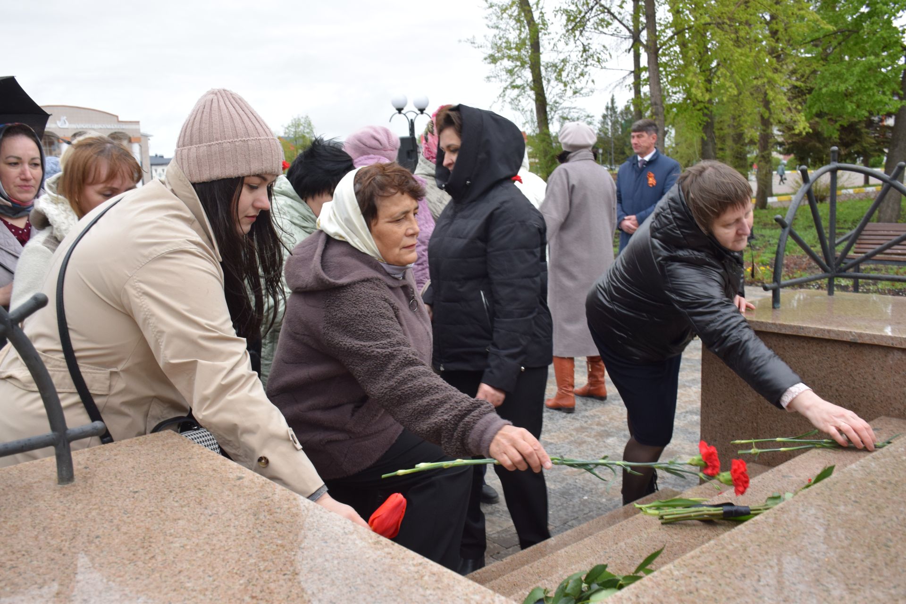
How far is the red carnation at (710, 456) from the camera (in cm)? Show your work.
Endpoints: (703, 440), (708, 476)
Actual span ~ 11.4 cm
Span in pixels = sqrt((708 - 703)**2 + (476 - 440)**2) = 36 px
Focal length ~ 770 px
Distance from the camera = focal length * actual span / span in pixels = 770 * 11.4 / 36 = 243.8 cm
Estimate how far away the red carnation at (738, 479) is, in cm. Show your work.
Endpoints: (735, 459), (742, 494)
Actual span ~ 10.7 cm
Span in pixels = sqrt((742 - 735)**2 + (494 - 459)**2) = 36 px
Distance from the camera = focal length * actual span / span in pixels = 770 * 10.7 / 36 = 228.9 cm
